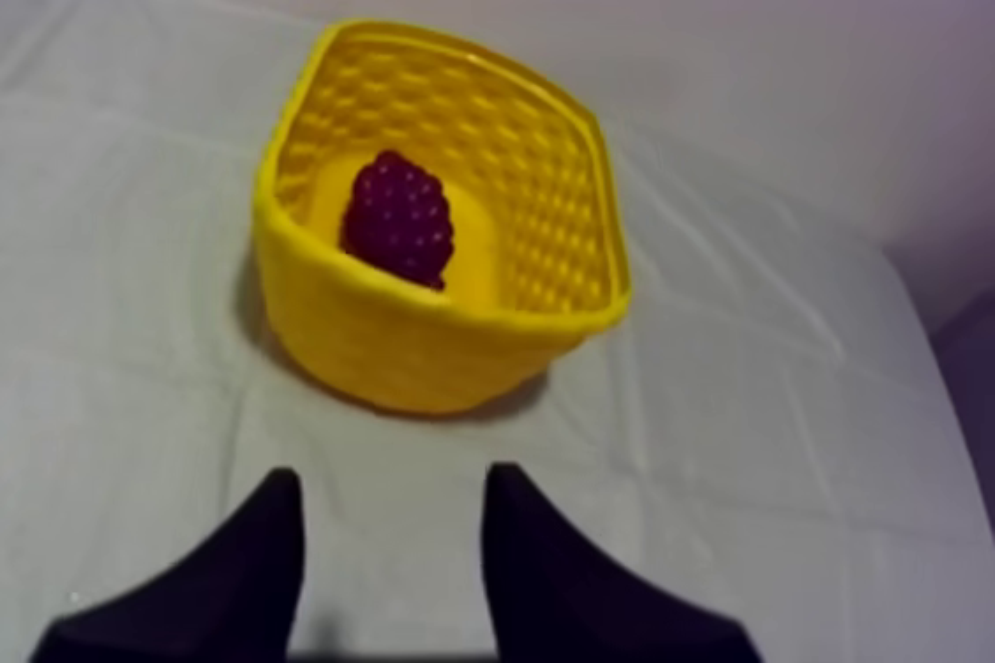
**Question:** how wide is the yellow basket, more than 0.1m?
**Answer:** yes

**Question:** How much distance separates the camera from the yellow basket?
**Answer:** 0.300m

